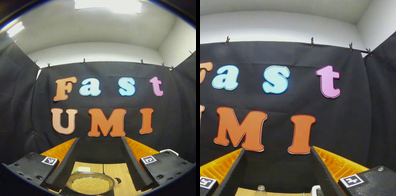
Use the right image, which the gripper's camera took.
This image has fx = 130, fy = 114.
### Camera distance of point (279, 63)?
Approximately 795 millimetres.

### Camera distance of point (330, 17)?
Approximately 1779 millimetres.

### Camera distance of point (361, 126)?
Approximately 732 millimetres.

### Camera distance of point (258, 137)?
Approximately 693 millimetres.

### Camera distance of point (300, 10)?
Approximately 1733 millimetres.

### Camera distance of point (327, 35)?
Approximately 1703 millimetres.

